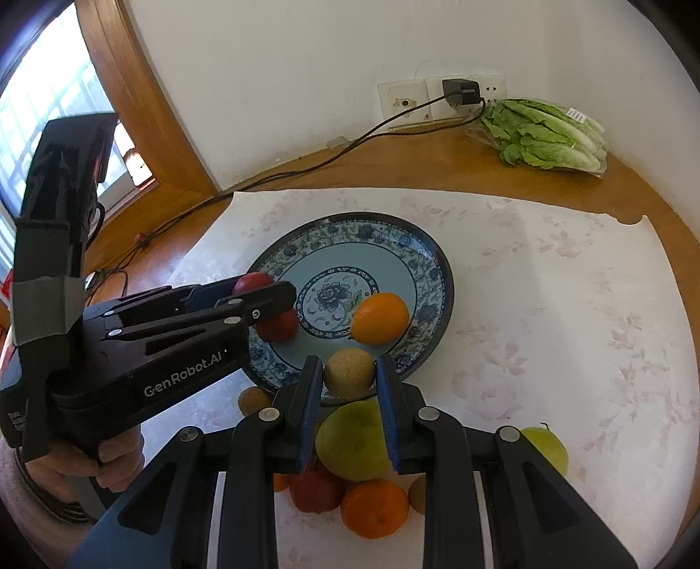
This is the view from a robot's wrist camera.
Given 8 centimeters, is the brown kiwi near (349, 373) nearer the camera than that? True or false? false
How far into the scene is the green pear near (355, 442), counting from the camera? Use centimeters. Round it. 11 centimeters
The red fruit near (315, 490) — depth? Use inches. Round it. 4 inches
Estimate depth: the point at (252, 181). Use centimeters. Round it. 43 centimeters
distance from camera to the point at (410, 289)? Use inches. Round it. 8 inches
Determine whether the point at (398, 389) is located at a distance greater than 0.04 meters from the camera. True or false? true
